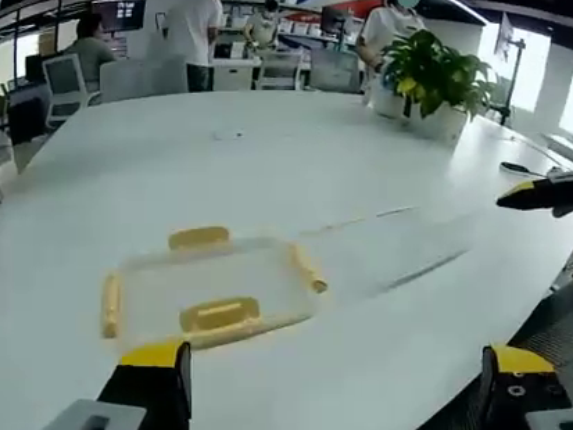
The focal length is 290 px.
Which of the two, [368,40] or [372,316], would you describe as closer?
[372,316]

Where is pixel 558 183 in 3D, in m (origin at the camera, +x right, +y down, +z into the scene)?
(0.271, -0.032, 0.201)

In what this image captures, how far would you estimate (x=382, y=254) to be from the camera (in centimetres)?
31.6

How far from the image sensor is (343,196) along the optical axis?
0.425m

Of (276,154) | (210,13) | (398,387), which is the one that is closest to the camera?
(398,387)

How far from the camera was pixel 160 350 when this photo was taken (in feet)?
0.303

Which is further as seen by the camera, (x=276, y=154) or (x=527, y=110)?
(x=527, y=110)

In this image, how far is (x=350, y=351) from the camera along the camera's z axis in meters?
0.210

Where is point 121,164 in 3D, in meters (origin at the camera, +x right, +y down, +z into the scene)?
(-0.302, -0.087, 0.466)

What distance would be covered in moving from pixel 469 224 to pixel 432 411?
1.041 ft

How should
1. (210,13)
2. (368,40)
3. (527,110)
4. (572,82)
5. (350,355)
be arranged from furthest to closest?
1. (527,110)
2. (572,82)
3. (210,13)
4. (368,40)
5. (350,355)

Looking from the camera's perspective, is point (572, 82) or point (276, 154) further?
point (572, 82)

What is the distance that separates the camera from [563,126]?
10.309 feet

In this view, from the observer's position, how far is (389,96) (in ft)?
3.069

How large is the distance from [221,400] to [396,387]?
12.6cm

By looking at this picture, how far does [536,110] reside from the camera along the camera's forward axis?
11.728 feet

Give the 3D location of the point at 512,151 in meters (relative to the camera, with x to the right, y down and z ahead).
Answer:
(0.860, -0.249, 0.869)

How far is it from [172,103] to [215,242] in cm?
78.5

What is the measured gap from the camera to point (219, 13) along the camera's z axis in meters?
2.238

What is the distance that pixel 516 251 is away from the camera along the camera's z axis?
329 mm

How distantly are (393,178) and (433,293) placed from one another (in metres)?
0.279

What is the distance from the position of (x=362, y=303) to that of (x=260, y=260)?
10.9 centimetres

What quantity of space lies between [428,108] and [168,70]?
1229 mm
